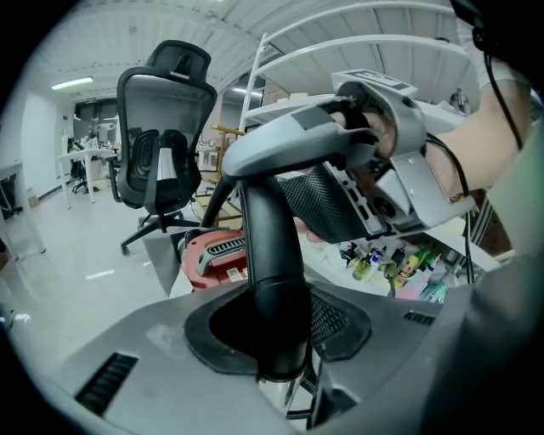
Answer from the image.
Query: Check: the point at (x=163, y=170) nearer than 9.2 in to camera?
Result: no
Query: From this vantage point, how far off is the point at (x=191, y=129)? (in inches) Round it.
Result: 20 in
Query: As seen in the photo, which lies farther from the camera: the point at (x=226, y=233) or the point at (x=383, y=290)?
Result: the point at (x=383, y=290)
Query: How far is the point at (x=313, y=265) from where the picture was taken? (in inches) Round it.
Result: 26 in
Query: Estimate the camera's range to the point at (x=161, y=193). (in inches) Round it.
Result: 20 in
Query: What is the Euclidean distance between the point at (x=191, y=129) and the point at (x=391, y=240)? (in inches) Round it.
Result: 58 in
